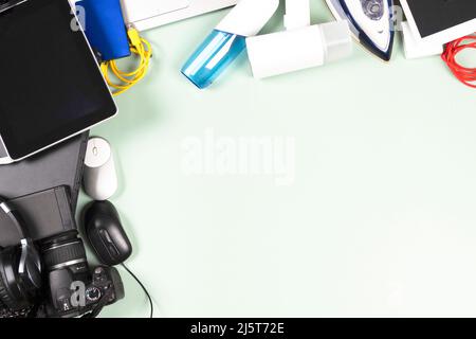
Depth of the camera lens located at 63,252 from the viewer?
around 1.39 m
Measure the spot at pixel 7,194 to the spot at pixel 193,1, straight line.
around 0.44 m
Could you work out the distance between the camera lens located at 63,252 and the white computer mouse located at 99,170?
around 0.15 m
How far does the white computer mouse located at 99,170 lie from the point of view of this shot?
around 1.45 m
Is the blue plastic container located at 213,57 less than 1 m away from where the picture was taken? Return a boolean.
false
